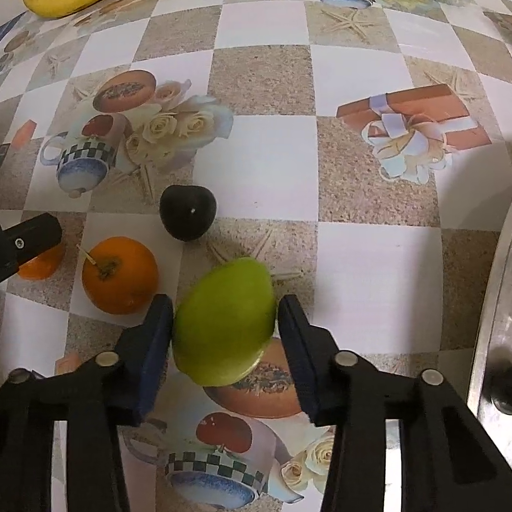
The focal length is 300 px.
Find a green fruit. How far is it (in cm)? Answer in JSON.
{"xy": [224, 320], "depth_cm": 10.1}
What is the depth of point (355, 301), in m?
0.123
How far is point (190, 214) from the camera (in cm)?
13.3
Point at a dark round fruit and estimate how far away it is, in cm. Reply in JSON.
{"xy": [186, 211], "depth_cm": 13.2}
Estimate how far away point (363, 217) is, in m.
0.133
